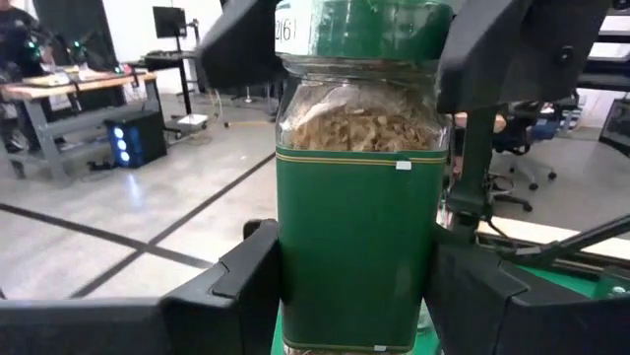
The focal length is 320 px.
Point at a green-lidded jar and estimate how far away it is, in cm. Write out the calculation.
Pixel: (361, 138)
Opposite edges: (278, 177), (441, 177)
Size in pixels = 441 − 278 = 163 px
Actual size ≈ 4.1 cm
Distance = focal length × actual size / size in pixels = 320 × 4.1 / 163 = 8.0 cm
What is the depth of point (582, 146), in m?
3.926
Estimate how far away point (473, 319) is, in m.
0.067
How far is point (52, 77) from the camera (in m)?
2.582
